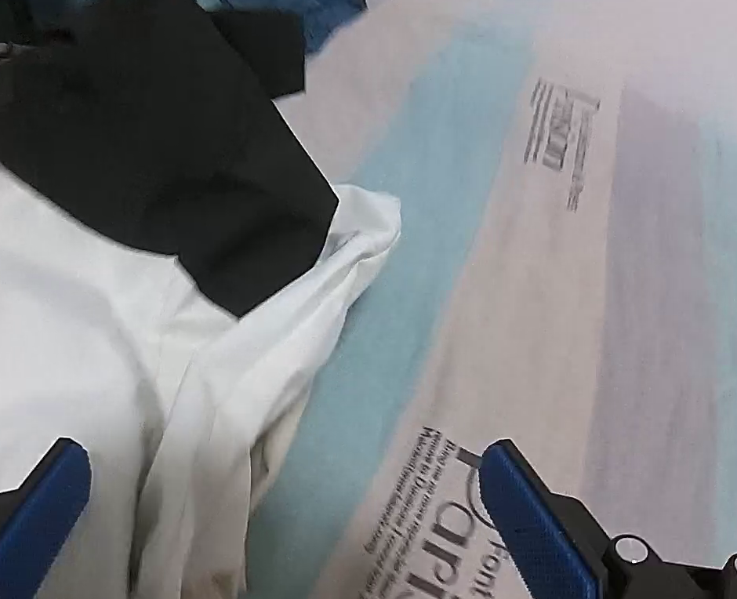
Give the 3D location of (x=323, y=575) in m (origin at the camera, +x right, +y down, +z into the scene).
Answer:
(-0.017, 0.131, 0.204)

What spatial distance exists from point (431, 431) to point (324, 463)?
6.4 centimetres

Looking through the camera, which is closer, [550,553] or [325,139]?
[550,553]

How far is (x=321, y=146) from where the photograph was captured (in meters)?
0.43

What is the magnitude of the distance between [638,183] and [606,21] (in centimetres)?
36.7

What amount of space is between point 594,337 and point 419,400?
6.06 inches

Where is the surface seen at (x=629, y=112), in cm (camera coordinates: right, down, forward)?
(36.2, -24.9, 55.5)

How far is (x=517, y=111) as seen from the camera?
0.51m

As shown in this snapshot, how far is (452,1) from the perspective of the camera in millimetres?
672

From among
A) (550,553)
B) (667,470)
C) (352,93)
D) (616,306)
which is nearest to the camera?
(550,553)

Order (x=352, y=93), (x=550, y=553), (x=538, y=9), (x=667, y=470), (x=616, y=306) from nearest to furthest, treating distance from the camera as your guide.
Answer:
1. (x=550, y=553)
2. (x=667, y=470)
3. (x=616, y=306)
4. (x=352, y=93)
5. (x=538, y=9)

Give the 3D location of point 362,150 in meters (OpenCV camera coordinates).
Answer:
(-0.003, -0.138, 0.435)

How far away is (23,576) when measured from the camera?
0.182 feet

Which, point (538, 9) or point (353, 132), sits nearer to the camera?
point (353, 132)

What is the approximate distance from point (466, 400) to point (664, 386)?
0.559ft

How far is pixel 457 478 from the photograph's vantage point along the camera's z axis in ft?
0.82

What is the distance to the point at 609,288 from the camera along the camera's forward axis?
14.64 inches

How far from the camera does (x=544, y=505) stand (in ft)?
0.26

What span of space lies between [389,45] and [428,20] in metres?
0.11

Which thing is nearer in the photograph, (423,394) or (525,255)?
(423,394)

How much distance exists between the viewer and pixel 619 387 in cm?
30.8

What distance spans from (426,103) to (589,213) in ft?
0.68

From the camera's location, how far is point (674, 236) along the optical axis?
432 millimetres
